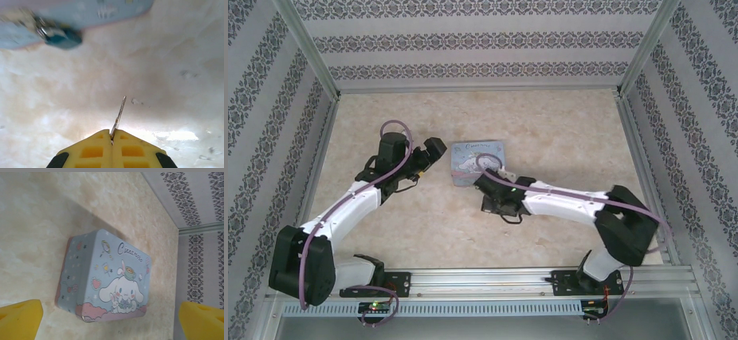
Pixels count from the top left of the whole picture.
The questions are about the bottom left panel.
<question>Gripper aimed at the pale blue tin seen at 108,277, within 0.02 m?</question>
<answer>nope</answer>
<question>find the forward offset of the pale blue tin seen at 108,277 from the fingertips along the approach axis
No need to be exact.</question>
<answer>Still 10 cm.</answer>
